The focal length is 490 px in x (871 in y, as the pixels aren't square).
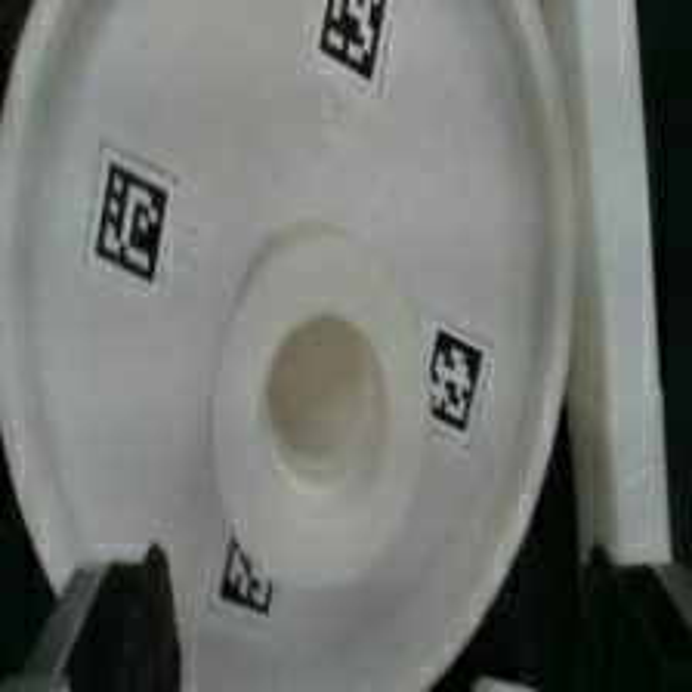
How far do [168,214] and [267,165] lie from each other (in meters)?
0.036

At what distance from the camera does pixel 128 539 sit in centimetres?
18.3

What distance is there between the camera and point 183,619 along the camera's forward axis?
19.0 cm

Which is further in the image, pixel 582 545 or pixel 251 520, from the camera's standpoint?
pixel 582 545

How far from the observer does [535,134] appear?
0.184 m

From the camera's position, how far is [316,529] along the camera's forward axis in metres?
0.098

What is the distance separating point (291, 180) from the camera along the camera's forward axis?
0.177 metres

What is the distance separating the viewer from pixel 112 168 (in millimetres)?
167

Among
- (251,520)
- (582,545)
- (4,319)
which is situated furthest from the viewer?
(582,545)

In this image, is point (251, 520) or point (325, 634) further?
point (325, 634)

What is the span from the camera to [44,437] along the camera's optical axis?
0.173m

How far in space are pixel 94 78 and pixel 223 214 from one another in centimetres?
4.8

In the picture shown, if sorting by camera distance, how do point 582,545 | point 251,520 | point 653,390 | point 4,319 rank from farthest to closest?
point 582,545, point 653,390, point 4,319, point 251,520

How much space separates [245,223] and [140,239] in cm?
3.6

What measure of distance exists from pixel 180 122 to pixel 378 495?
11.2 centimetres

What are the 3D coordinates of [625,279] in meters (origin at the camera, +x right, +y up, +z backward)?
(0.098, 0.012, -0.174)

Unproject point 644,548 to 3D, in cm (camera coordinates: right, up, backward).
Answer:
(11.2, -4.5, -18.7)

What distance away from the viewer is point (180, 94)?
16.8 cm

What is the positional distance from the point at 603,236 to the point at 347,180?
0.091m

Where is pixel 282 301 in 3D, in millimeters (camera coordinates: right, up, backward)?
(-13, 4, -90)

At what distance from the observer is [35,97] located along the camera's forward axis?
0.515ft

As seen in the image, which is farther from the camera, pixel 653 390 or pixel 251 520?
pixel 653 390

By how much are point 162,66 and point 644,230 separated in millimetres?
170
